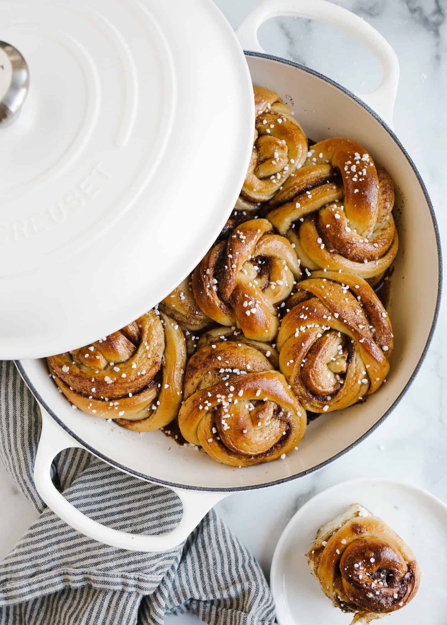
[request] Report the depth value at the pot handle at 95,528. [m]
[reply] 0.583
[request] What's the distance to the spot at pixel 431,448 from the camera position (m)?
[reply] 0.678
[request] Which is closer to the camera if you compare the spot at pixel 164,226 and the baked pastry at 338,210?
[reply] spot at pixel 164,226
